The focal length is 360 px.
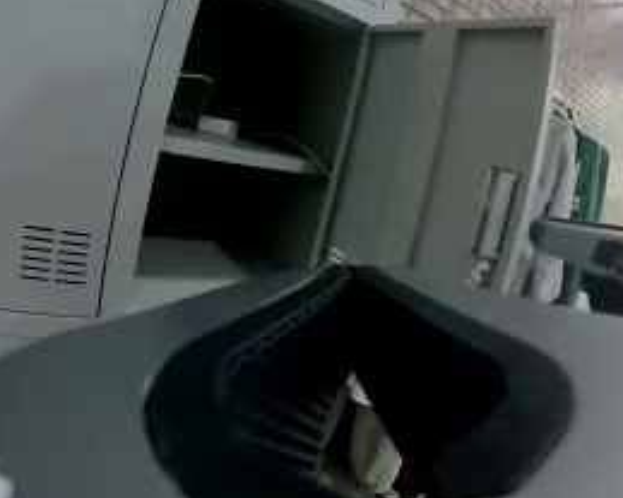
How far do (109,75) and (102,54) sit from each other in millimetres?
22

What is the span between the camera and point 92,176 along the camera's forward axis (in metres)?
0.315

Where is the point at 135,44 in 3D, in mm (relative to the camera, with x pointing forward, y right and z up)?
(283, -171, 181)

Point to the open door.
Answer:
[455, 155]

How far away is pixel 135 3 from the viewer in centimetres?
26.3

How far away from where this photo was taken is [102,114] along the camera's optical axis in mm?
296

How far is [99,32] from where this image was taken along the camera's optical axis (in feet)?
0.855

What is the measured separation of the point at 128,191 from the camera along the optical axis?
340mm

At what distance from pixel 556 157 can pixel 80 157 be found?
119.8 cm

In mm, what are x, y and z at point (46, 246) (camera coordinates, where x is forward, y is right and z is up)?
(319, -252, -15)

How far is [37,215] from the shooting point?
299 millimetres

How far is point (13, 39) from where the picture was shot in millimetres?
224

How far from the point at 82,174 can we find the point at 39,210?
54mm

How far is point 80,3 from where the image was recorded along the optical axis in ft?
0.784
